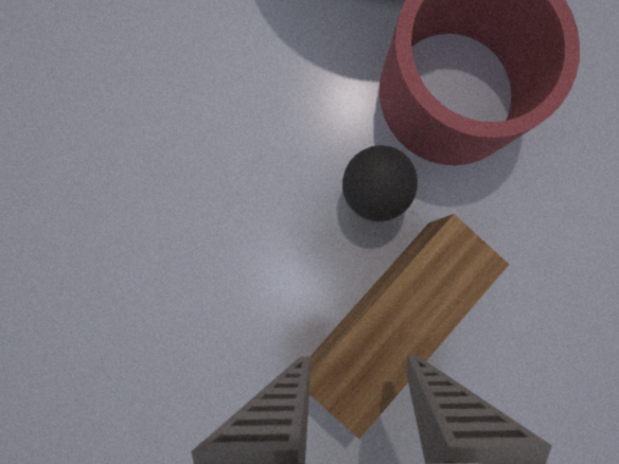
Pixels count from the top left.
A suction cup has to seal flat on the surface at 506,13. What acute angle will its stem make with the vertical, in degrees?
90
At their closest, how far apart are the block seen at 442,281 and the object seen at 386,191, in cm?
1.7
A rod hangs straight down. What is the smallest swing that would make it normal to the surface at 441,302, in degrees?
0
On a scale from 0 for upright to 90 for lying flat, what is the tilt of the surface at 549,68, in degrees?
0
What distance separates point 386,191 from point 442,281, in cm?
5.2
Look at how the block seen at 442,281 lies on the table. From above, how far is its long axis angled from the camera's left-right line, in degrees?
48
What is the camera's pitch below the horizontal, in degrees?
85
